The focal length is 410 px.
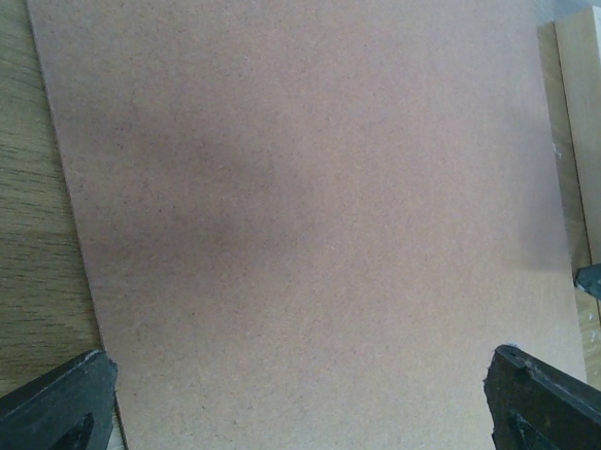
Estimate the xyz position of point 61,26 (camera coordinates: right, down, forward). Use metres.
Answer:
(-0.057, -0.047, 0.095)

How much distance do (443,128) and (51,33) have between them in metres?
0.16

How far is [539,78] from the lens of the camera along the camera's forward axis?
10.94 inches

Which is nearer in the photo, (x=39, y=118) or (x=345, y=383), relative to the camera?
(x=39, y=118)

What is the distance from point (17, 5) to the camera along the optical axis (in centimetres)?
9.0

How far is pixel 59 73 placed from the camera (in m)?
0.09

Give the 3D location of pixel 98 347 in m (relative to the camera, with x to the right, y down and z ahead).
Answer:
(-0.048, 0.029, 0.095)

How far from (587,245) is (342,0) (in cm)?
28.4

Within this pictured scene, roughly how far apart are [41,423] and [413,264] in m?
0.14

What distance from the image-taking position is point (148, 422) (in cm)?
10.1

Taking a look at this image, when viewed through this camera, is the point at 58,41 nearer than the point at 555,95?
Yes

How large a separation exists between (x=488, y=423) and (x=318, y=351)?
126mm

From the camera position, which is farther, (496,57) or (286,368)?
(496,57)

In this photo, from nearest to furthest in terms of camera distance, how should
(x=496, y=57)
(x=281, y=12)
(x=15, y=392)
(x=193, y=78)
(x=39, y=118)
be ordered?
1. (x=15, y=392)
2. (x=39, y=118)
3. (x=193, y=78)
4. (x=281, y=12)
5. (x=496, y=57)

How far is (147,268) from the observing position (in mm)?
104

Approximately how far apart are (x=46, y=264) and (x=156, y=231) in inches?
1.03

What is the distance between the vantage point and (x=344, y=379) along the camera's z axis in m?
0.14

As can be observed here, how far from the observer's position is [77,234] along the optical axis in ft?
0.31

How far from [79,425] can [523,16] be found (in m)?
0.32

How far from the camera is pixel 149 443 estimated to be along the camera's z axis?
10.1 centimetres

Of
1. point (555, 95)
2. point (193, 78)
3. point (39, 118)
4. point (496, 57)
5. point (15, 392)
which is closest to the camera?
point (15, 392)

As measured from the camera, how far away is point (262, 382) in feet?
0.40

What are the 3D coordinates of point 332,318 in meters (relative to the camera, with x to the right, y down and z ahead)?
(0.011, 0.033, 0.143)
